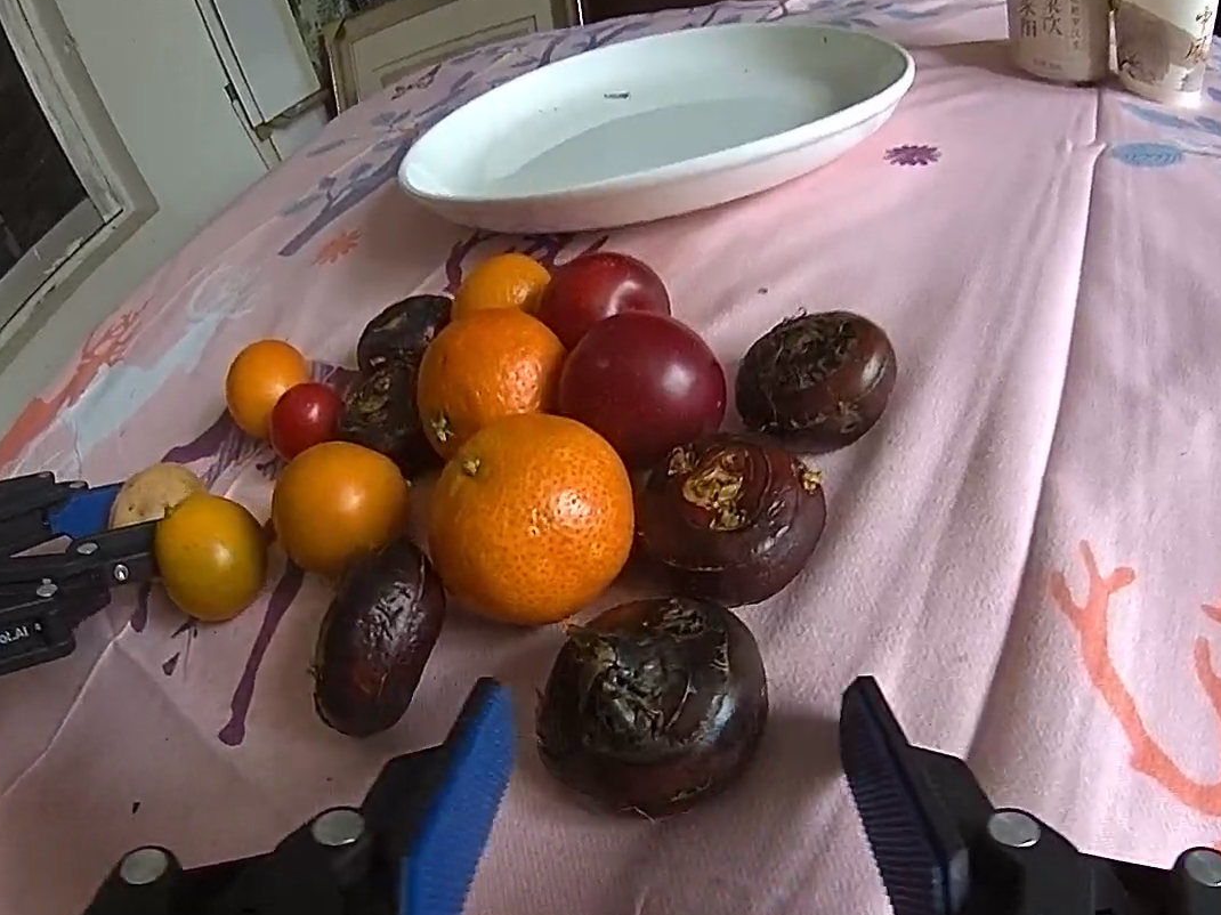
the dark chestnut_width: 0.039 meters
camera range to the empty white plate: 0.220 meters
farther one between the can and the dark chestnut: The can
